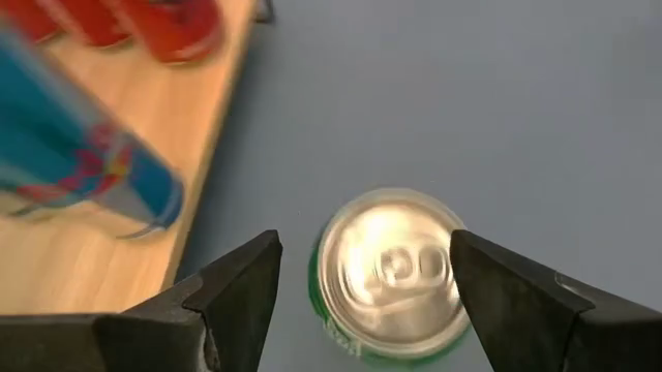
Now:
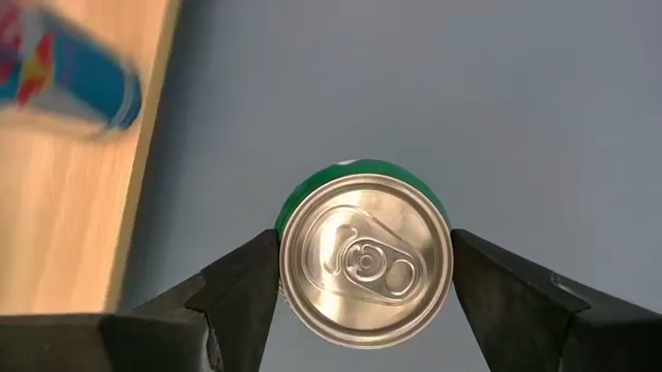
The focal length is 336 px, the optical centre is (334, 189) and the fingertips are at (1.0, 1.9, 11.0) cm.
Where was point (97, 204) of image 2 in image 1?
[132, 301]
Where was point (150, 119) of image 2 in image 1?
[186, 224]
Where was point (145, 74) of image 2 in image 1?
[188, 180]
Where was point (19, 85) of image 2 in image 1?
[101, 182]
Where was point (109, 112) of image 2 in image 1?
[157, 210]
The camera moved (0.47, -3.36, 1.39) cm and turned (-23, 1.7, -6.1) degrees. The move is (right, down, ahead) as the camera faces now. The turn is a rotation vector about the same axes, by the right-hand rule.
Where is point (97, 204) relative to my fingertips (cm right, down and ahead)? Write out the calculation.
In image 1: (132, 301)
Lens distortion: small
Corrected for the turn = (132, 301) rotated by (23, -1.7, 6.1) degrees = (123, 141)
Parallax in y = 141 - 204 = -63 px
Pixels from centre = 141 - 189 = -48 px
Depth = (focal length * move down - pixels from centre * move ahead) / parallax = (336 * (-3.36) - (-48) * 1.39) / (-63) = (-1128.96 - (-66.72)) / (-63) = -1062.24 / (-63) = 16.9 cm
Right of the camera ≈ -12.1 cm
Down from the camera ≈ 0.7 cm
Offset = (right, down, depth) - fingertips = (-12.1, 0.7, 16.9) - (1.0, 1.9, 11.0) = (-13.1, -1.2, 5.9) cm
Would closing now pinch that exact spot? no
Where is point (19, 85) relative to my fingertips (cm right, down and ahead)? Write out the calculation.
In image 1: (101, 182)
Lens distortion: small
Corrected for the turn = (101, 182) rotated by (23, -1.7, 6.1) degrees = (68, 6)
Parallax in y = 6 - 85 = -79 px
Pixels from centre = 6 - 189 = -183 px
Depth = (focal length * move down - pixels from centre * move ahead) / parallax = (336 * (-3.36) - (-183) * 1.39) / (-79) = (-1128.96 - (-254.37)) / (-79) = -874.59 / (-79) = 11.1 cm
Right of the camera = (x - centre x) * depth / focal length = (19 - 334) * 11.1 / 336 = -10.4 cm
Down from the camera = (y - centre y) * depth / focal length = (85 - 189) * 11.1 / 336 = -3.4 cm
Offset = (right, down, depth) - fingertips = (-10.4, -3.4, 11.1) - (1.0, 1.9, 11.0) = (-11.4, -5.3, 0.1) cm
Would closing now pinch that exact spot? no
